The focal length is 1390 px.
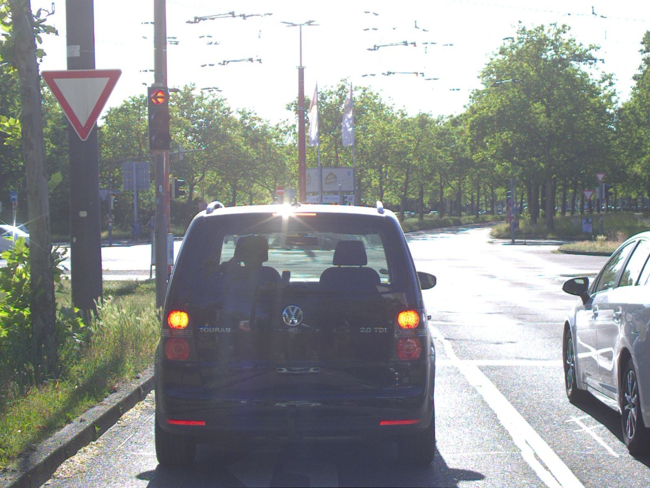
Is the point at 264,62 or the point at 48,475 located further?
the point at 264,62

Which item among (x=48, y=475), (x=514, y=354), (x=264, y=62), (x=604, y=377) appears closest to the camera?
(x=48, y=475)

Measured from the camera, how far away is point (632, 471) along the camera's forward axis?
8.53m

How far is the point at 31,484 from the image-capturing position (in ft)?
24.9

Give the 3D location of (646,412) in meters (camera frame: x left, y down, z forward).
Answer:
(-2.07, 1.08, 8.95)

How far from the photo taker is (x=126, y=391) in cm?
1137

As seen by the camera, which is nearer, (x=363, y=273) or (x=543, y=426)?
(x=363, y=273)

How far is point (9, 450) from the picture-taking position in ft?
27.4

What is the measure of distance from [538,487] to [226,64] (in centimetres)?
2626

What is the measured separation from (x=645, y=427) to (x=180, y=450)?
119 inches

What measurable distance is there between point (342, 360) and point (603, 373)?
3278 mm

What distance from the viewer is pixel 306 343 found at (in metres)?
8.02

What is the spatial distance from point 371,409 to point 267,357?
2.17 ft

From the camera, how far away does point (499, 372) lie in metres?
14.1

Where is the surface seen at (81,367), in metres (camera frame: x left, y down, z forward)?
(2.13, 1.07, 12.21)

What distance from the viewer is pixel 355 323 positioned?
8015 mm

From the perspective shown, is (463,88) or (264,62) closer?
(264,62)

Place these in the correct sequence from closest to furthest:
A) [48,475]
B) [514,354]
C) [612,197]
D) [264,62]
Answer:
[48,475], [514,354], [264,62], [612,197]

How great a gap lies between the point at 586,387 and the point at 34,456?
5.00 m

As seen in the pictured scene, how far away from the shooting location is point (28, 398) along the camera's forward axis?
9.37 meters

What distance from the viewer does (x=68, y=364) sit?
39.8 ft

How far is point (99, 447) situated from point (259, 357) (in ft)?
6.93

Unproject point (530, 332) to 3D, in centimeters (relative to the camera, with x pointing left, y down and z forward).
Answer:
(-286, 122, 1932)
